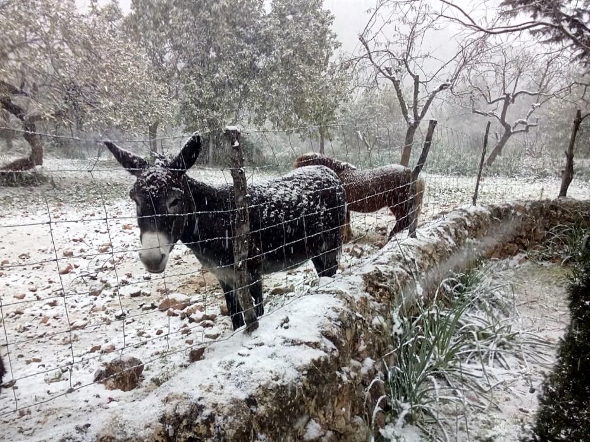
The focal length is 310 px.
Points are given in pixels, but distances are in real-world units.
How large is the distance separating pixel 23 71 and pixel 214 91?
553 cm

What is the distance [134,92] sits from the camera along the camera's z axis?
8289 millimetres

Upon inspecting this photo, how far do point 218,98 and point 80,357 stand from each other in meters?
10.0

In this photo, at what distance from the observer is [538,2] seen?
444cm

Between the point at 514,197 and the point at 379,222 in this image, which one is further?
the point at 514,197

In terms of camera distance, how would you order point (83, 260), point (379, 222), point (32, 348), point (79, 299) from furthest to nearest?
point (379, 222) > point (83, 260) > point (79, 299) > point (32, 348)

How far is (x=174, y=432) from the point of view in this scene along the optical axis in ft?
3.71

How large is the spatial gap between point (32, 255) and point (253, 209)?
4.44 m

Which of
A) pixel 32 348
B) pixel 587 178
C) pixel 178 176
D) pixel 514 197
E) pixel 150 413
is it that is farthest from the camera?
pixel 587 178

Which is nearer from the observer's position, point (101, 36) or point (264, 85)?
point (101, 36)

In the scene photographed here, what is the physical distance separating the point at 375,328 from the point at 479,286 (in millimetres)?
1602

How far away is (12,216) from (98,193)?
5.46 ft

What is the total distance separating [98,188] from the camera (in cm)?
758

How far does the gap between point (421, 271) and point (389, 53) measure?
7.26 m

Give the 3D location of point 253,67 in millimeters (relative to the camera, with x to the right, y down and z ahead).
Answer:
(-1525, -5713, 11516)

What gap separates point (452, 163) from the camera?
40.7 feet

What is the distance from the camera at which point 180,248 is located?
5.72 meters

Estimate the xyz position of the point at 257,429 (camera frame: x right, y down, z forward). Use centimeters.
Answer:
(-15, 85, 127)

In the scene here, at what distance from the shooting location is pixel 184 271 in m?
4.59

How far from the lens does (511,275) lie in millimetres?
3809

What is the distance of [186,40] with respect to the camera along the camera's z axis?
1124 centimetres

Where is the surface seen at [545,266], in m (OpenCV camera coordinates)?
(3.37, 0.62, 4.17)
